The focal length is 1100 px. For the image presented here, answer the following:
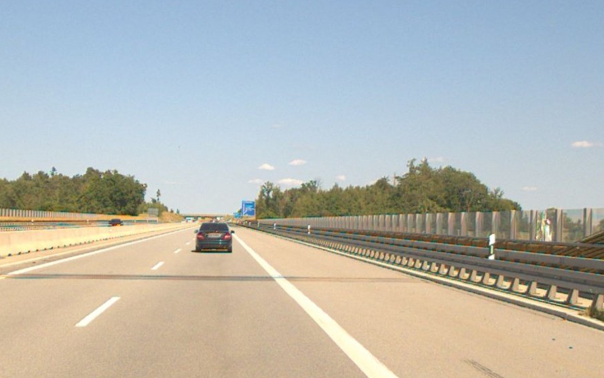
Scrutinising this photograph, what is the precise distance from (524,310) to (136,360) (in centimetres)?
939

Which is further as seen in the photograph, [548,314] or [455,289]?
[455,289]

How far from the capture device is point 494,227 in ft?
103

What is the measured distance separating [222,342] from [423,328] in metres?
3.41

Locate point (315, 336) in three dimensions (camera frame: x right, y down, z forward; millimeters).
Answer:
(178, 1886, 14700)

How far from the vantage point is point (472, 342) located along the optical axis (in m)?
14.2

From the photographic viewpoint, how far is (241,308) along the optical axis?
19.0 m

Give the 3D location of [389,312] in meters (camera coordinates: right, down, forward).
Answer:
(1.50, 2.00, 18.75)

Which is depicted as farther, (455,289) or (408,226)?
(408,226)

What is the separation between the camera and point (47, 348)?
12.9 metres

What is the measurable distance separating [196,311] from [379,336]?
15.1 feet

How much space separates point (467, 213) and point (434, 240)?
3.92 metres

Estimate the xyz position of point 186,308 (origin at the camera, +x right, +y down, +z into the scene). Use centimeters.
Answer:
(-200, 199, 1899)

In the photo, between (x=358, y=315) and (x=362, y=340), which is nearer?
(x=362, y=340)

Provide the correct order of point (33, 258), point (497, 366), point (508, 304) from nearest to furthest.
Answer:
point (497, 366)
point (508, 304)
point (33, 258)

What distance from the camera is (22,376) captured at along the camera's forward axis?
10752 mm

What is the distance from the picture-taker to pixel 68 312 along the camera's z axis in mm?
18118

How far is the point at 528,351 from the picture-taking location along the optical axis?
520 inches

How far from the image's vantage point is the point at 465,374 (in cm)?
1133

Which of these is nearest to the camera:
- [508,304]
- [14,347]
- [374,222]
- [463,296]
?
[14,347]

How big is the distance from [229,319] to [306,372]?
19.2 feet

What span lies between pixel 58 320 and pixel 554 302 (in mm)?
9046

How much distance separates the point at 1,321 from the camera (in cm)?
1638
